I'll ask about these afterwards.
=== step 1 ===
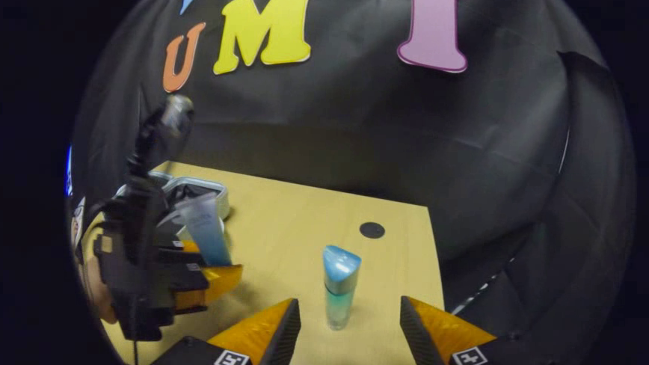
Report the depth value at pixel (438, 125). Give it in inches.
22.9in
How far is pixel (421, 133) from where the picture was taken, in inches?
23.7in
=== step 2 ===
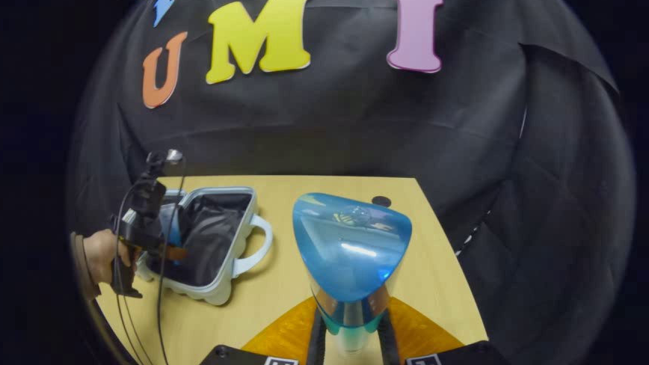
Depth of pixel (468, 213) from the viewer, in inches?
36.0in
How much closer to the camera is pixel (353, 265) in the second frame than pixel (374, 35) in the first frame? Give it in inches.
17.9in
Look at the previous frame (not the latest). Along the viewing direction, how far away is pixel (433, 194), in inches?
26.3in
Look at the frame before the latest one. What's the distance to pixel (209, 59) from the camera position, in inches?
25.0in
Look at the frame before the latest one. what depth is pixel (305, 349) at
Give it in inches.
10.4in
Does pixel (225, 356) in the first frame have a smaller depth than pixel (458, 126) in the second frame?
Yes
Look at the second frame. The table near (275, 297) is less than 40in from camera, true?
Yes
